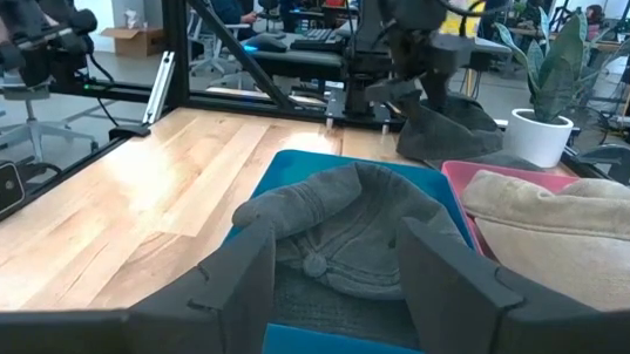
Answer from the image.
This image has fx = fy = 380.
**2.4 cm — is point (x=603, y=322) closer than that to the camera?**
No.

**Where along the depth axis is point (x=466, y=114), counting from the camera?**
62.8 cm.

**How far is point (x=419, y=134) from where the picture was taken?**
59.0 cm.

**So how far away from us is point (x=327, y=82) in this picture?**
105.1 cm.

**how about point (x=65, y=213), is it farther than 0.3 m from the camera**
Yes.

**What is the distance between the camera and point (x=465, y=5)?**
103.1 cm.

